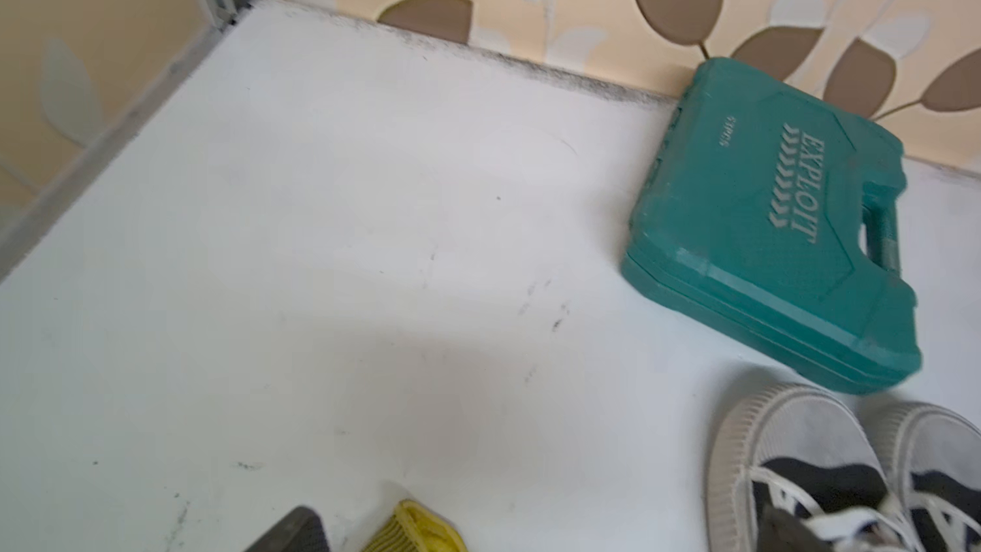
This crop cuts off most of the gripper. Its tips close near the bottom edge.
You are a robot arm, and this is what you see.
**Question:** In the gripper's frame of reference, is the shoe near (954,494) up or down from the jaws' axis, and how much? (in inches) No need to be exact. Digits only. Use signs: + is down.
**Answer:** +4

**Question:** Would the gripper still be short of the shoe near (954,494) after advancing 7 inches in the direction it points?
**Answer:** No.

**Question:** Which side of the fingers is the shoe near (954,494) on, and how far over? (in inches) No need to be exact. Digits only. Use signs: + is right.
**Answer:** +9

